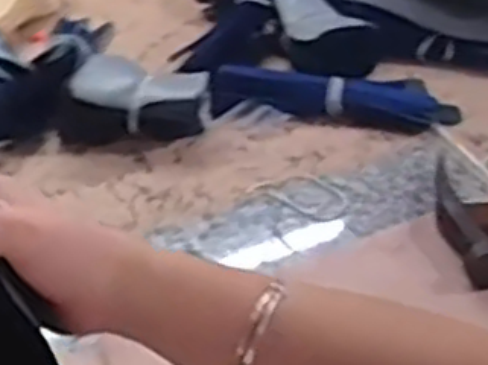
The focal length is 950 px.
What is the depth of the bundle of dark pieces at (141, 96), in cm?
81.5
